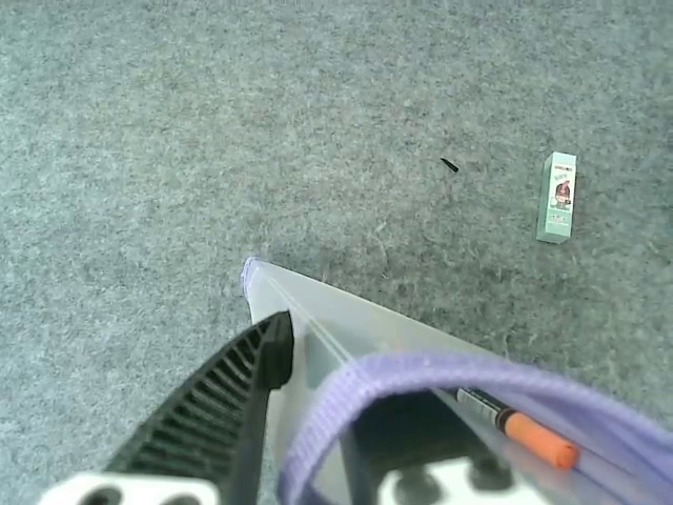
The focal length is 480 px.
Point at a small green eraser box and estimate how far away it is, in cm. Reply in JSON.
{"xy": [554, 220], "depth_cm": 28.3}
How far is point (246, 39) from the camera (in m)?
0.281
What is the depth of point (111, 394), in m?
0.266
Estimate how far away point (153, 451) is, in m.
0.082
